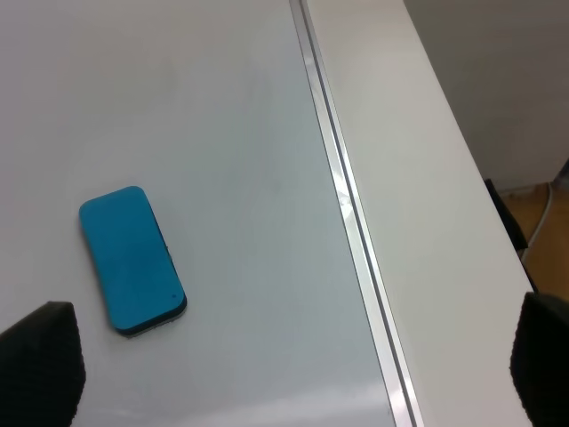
From the camera, how far is the spot at pixel (48, 386)? -> 10.4 cm.
How far from the camera would you say the spot at pixel (92, 42) is? -> 58.0 cm.
Could you tell me how far apart the spot at pixel (48, 386) and the spot at pixel (475, 37) really are? -> 97.2 cm.
What's the distance to the spot at pixel (475, 37) from the camera position? -> 93.8 cm.
Determine the distance from the spot at pixel (203, 153) to the spot at pixel (435, 149). -> 21.7 cm.
If I'm looking through this camera, how far away is the spot at pixel (284, 385)? -> 37.3 cm.
What is the depth value of the spot at pixel (64, 181)? -> 46.6 cm.
Find the depth of the spot at pixel (203, 153). -> 49.4 cm.
